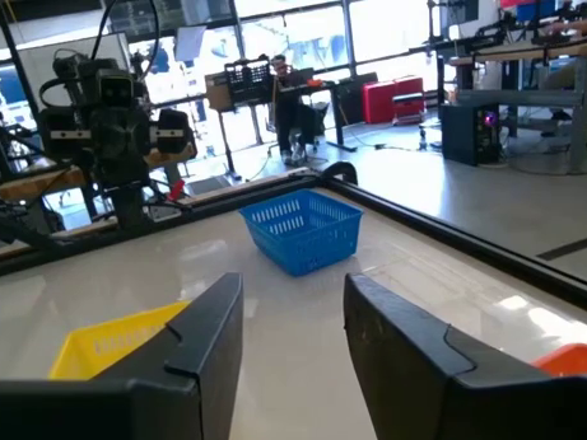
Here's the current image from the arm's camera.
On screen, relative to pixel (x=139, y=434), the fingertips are higher.
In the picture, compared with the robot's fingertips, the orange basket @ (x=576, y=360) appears lower.
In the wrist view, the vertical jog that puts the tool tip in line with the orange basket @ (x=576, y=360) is 9.9 centimetres down.
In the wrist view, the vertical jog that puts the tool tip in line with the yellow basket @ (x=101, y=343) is 16.8 centimetres down.
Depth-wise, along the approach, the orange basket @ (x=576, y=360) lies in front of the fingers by 9.7 centimetres.
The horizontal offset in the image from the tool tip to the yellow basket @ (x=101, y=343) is 15.4 centimetres left.
